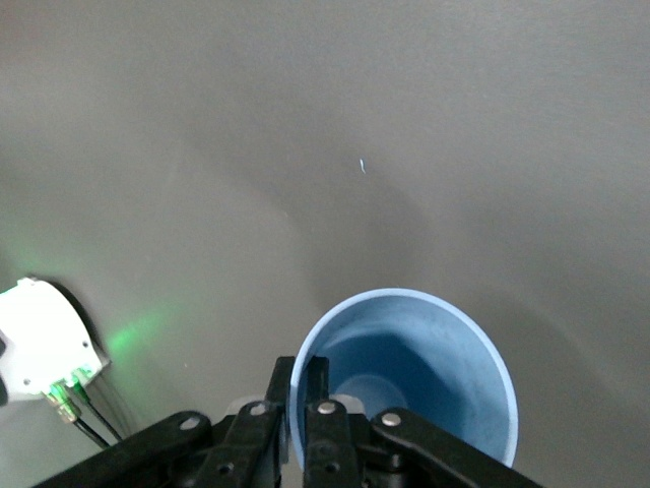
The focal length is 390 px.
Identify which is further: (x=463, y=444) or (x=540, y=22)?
(x=540, y=22)

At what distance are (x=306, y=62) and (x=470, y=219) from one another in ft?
0.451

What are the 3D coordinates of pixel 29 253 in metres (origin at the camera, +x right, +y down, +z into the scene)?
(-0.444, 0.008, 0.580)

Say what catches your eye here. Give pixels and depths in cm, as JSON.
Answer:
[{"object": "cup", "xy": [407, 380], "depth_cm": 21.0}]

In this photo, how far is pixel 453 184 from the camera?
0.734 feet

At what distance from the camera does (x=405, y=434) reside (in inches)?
4.10

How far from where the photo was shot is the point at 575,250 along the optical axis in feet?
0.669

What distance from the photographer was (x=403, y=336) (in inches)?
7.33

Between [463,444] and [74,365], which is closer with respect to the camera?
[463,444]

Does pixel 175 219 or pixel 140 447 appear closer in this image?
pixel 140 447

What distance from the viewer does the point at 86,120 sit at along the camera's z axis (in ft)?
1.244

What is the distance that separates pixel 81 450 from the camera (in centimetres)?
80.5

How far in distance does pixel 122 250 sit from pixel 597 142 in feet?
1.443

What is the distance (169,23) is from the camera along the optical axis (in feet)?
0.932

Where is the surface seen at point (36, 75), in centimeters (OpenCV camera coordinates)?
(-29.5, -17.4, 39.4)

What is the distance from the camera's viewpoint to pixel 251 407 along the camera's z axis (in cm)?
12.1

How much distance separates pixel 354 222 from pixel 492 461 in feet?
0.616

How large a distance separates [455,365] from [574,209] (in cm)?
10.2
